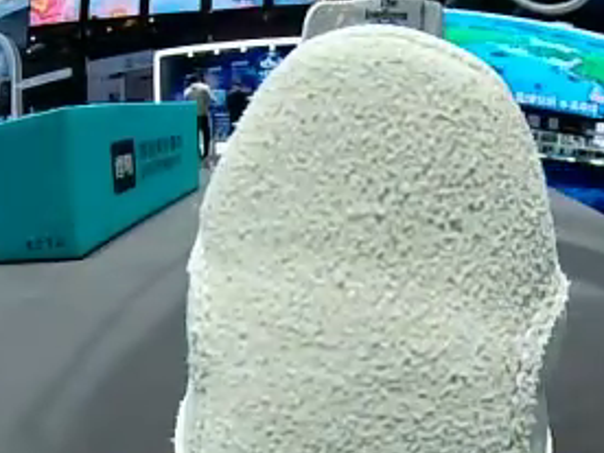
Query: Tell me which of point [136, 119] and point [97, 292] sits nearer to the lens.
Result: point [97, 292]
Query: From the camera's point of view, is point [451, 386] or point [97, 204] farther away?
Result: point [97, 204]
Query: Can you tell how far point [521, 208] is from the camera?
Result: approx. 6.9 centimeters
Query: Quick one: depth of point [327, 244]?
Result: approx. 7.0 centimeters
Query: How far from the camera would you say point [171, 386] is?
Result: approx. 19.9 centimeters
